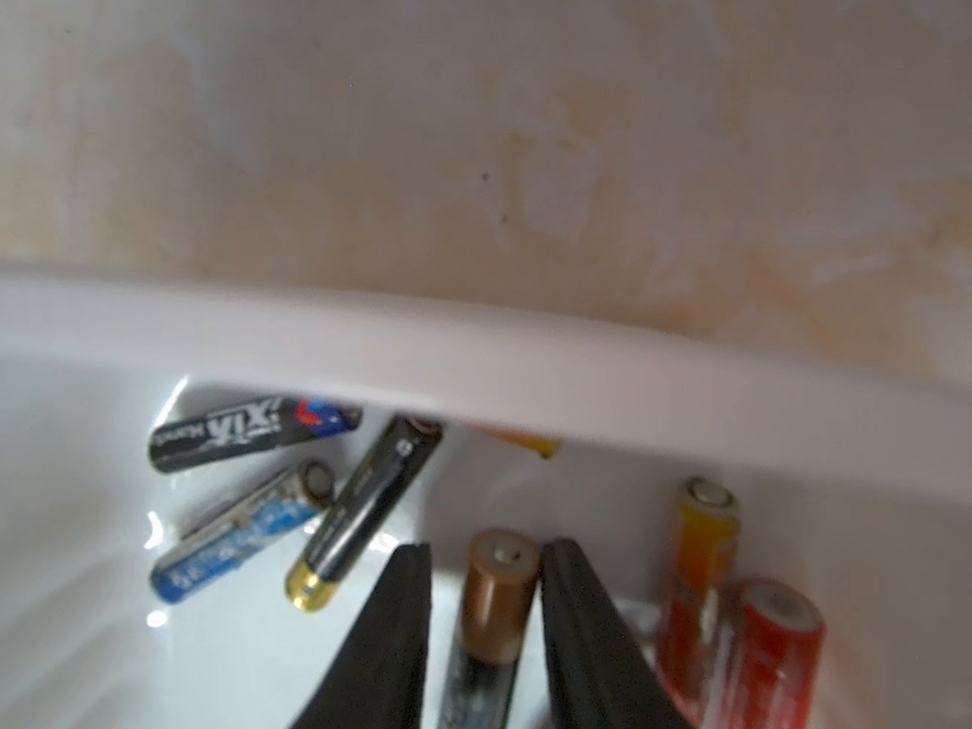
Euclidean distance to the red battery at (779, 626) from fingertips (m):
0.05
